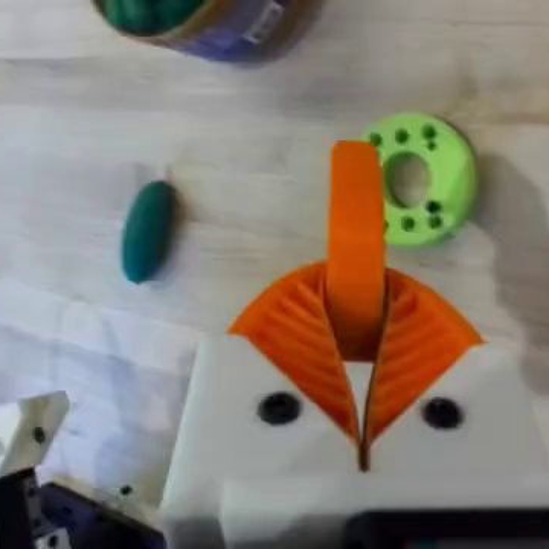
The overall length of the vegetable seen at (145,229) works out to 92 mm.
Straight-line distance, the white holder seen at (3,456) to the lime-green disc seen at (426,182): 313 mm.
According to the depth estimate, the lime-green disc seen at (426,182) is 384 mm from the camera.
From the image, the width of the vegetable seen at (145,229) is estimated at 44 mm.
